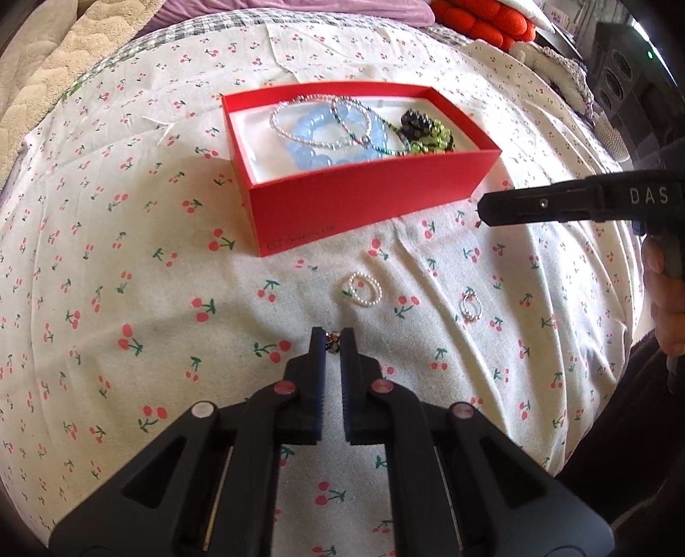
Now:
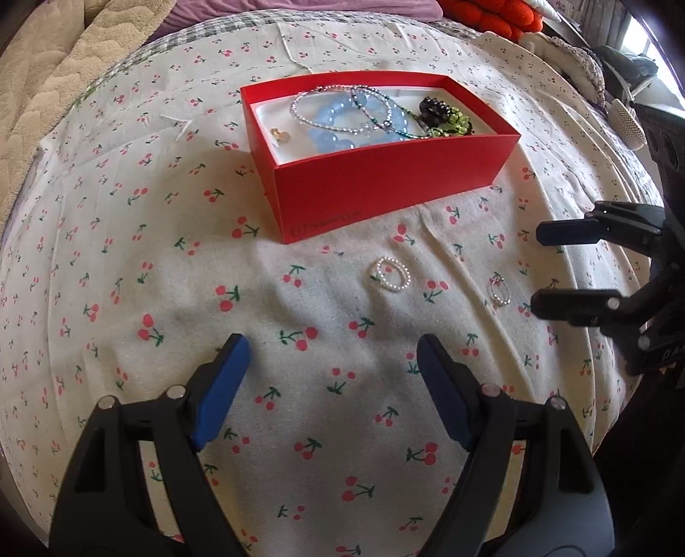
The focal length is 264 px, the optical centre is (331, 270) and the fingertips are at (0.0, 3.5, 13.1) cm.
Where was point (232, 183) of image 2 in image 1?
[210, 193]
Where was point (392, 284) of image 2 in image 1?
[363, 299]
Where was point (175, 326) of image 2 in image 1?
[153, 336]
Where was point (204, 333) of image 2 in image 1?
[181, 344]
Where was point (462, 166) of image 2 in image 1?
[439, 181]
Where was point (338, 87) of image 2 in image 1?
[319, 97]
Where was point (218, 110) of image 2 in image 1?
[200, 114]
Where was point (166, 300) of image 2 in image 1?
[144, 311]
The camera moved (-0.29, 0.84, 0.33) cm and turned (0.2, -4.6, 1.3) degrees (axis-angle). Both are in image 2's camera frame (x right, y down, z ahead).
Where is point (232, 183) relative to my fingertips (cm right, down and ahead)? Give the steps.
In image 1: (210, 193)
Lens distortion: significant, but it mostly cancels in the depth
Without the rotation = (210, 193) rotated by (-0.2, 4.6, -1.3) degrees = (233, 199)
Disparity in y = 199 - 183 = 16 px
Pixels from centre = 199 - 270 = -71 px
Depth = (focal length × move down - pixels from centre × move ahead) / disparity = (264 × 0.84 - (-71) × 0.33) / 16 = (221.76 - (-23.43)) / 16 = 245.19 / 16 = 15.3 cm
Right of the camera ≈ -6.3 cm
Down from the camera ≈ -5.5 cm
From the fingertips = (right, down, depth) - fingertips = (-6.3, -5.5, 15.3) - (0.0, 3.5, 13.1) = (-6.3, -9.0, 2.2) cm
Between the fingers? no
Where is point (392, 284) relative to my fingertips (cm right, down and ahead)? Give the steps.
In image 1: (363, 299)
Lens distortion: small
Without the rotation = (363, 299) rotated by (-0.2, 4.6, -1.3) degrees = (385, 299)
Disparity in y = 299 - 284 = 15 px
Pixels from centre = 299 - 270 = 29 px
Depth = (focal length × move down - pixels from centre × move ahead) / disparity = (264 × 0.84 - 29 × 0.33) / 15 = (221.76 - 9.57) / 15 = 212.19 / 15 = 14.1 cm
Right of the camera = (x - centre x) × depth / focal length = (392 - 331) × 14.1 / 264 = 3.3 cm
Down from the camera = (y - centre y) × depth / focal length = (284 - 270) × 14.1 / 264 = 0.7 cm
From the fingertips = (right, down, depth) - fingertips = (3.3, 0.7, 14.1) - (0.0, 3.5, 13.1) = (3.3, -2.8, 1.0) cm
Between the fingers? no
